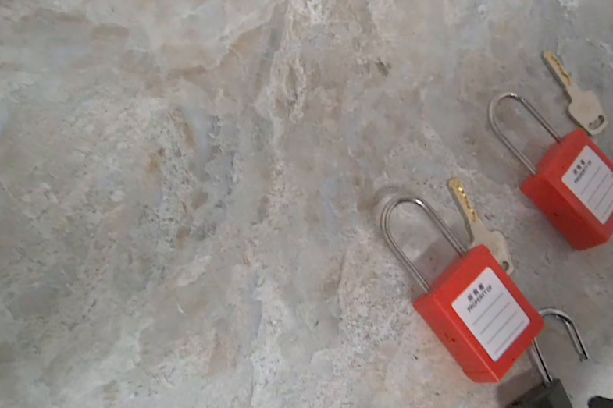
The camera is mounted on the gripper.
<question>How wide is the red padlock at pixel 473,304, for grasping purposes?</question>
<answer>4.2 cm</answer>
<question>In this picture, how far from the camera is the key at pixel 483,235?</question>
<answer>26.5 cm</answer>
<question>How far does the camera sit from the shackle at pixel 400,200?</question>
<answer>26.0 cm</answer>
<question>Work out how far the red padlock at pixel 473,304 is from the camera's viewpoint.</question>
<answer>23.4 cm</answer>
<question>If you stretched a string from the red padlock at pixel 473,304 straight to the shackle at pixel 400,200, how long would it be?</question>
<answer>5.9 cm</answer>
